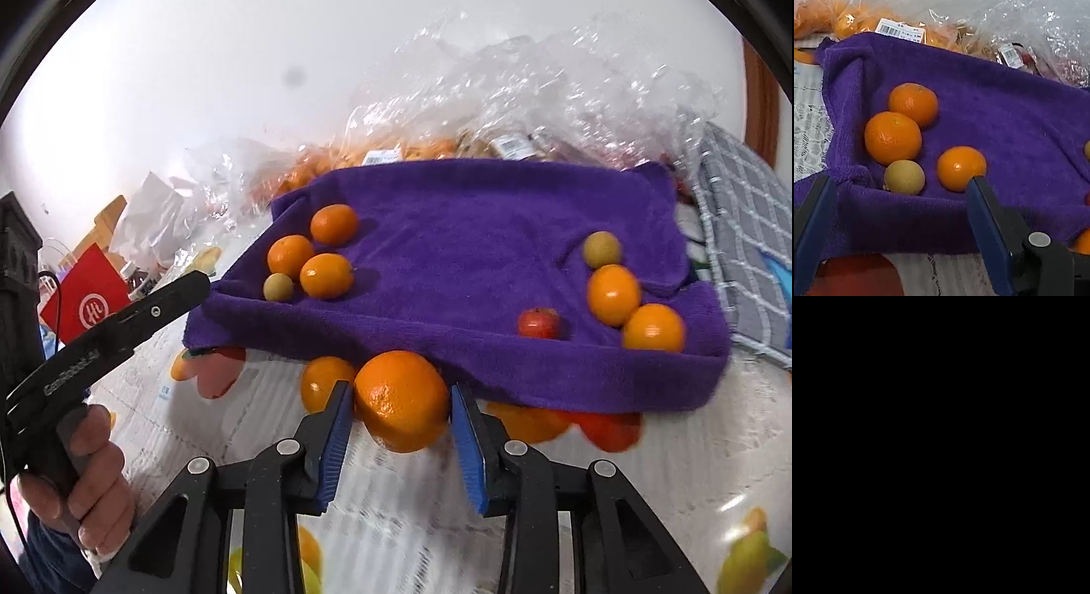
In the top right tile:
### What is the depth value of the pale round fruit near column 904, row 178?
about 18.4 cm

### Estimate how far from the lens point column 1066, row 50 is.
about 42.4 cm

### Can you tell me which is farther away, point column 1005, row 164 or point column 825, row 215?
point column 1005, row 164

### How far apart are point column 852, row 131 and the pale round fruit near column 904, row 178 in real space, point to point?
about 4.3 cm

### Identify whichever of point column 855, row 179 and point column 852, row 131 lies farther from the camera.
point column 852, row 131

